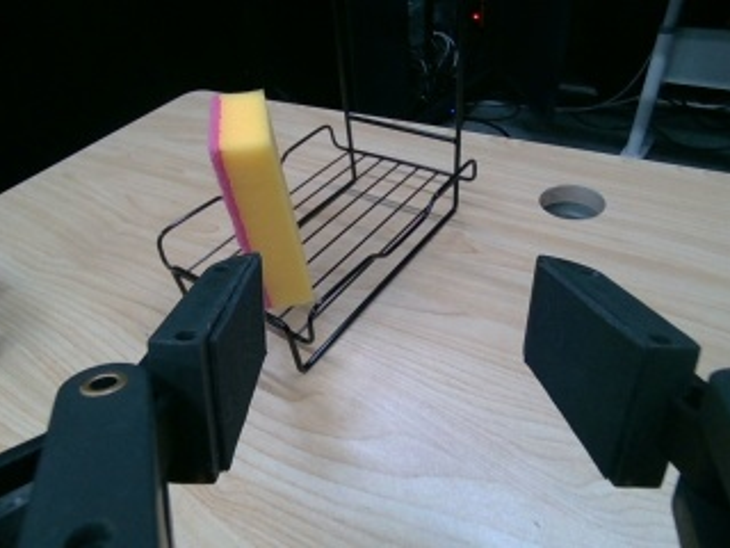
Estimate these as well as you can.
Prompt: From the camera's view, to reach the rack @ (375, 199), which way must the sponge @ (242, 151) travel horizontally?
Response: Right.

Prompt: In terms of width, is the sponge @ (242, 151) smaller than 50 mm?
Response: Yep.

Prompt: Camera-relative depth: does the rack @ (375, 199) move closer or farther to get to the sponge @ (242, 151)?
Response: Closer.

